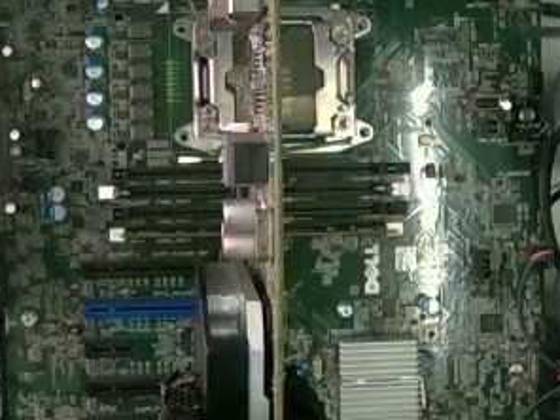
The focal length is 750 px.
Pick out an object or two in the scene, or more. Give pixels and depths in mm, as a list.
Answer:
- silver heatsink (375, 381): 398 mm

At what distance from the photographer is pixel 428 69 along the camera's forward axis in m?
0.397

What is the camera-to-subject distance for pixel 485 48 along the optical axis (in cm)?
40.1

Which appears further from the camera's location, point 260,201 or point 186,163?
point 186,163

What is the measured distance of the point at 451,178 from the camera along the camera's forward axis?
0.401 metres

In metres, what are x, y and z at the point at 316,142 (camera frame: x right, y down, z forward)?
(0.018, -0.035, 0.389)

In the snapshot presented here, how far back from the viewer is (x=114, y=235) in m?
0.360

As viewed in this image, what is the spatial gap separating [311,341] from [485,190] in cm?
12.2

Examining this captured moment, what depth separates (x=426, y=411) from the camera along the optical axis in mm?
406

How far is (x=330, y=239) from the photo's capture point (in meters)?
0.396

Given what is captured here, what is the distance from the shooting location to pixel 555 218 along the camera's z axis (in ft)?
1.383

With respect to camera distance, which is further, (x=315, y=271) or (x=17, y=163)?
(x=315, y=271)

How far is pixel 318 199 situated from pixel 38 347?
0.164 m

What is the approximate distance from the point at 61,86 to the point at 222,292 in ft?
0.871

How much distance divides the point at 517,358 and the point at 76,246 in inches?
9.47

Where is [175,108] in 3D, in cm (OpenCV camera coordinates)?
(-5.4, -5.2, 38.0)

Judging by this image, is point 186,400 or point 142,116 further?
point 142,116

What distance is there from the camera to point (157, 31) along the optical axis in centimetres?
37.7
